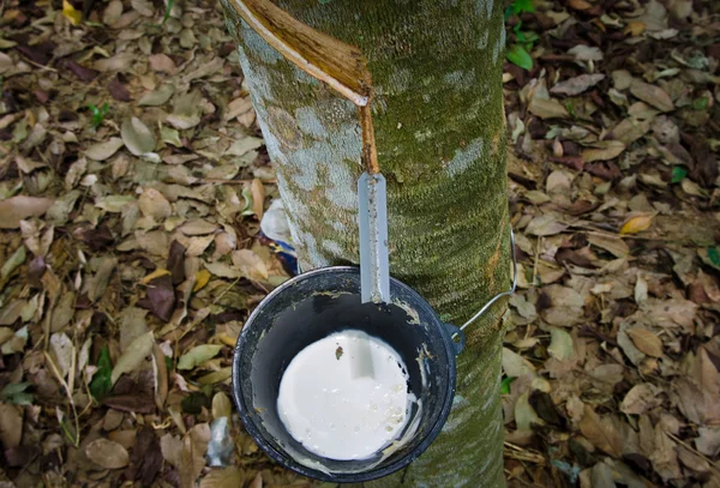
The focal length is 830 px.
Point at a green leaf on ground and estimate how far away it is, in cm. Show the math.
Position in the image: (102, 375)
Edges: (97, 401), (107, 347)
Apparent size = sqrt((107 - 97)^2 + (401 - 347)^2) = 55 px
Real size: about 6.5 cm
Distance = focal length * real size / apparent size = 830 * 6.5 / 55 = 98.1 cm
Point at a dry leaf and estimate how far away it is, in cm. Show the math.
Position in the image: (577, 84)
Edges: (550, 91), (604, 76)
Apparent size = sqrt((604 - 550)^2 + (91 - 76)^2) = 56 px
Real size: about 8.2 cm
Distance = focal length * real size / apparent size = 830 * 8.2 / 56 = 121.5 cm
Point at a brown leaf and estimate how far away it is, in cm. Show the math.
Position in the image: (601, 433)
Edges: (585, 407), (621, 455)
Apparent size = sqrt((621 - 585)^2 + (455 - 407)^2) = 60 px
Real size: about 6.8 cm
Distance = focal length * real size / apparent size = 830 * 6.8 / 60 = 94.1 cm
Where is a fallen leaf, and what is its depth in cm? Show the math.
Position in the image: (133, 356)
Edges: (111, 381), (153, 335)
Apparent size = sqrt((153 - 111)^2 + (381 - 335)^2) = 62 px
Real size: about 7.6 cm
Distance = focal length * real size / apparent size = 830 * 7.6 / 62 = 101.7 cm
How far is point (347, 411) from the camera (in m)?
0.743
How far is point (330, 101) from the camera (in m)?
0.585
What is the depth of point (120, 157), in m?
1.184
